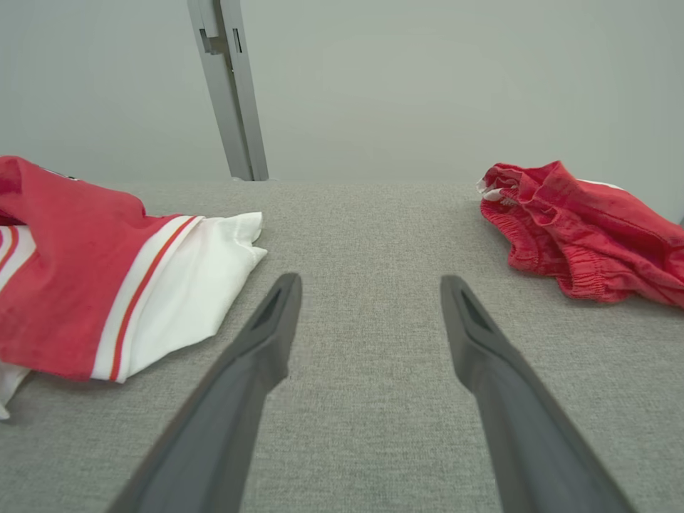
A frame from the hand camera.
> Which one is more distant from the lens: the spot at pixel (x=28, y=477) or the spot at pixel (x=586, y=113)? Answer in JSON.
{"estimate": "spot at pixel (x=586, y=113)"}
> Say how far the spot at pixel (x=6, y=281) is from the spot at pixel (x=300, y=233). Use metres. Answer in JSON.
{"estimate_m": 0.185}
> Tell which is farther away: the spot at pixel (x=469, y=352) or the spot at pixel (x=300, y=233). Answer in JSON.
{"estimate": "spot at pixel (x=300, y=233)"}
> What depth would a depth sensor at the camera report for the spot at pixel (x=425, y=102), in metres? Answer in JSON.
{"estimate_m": 0.621}
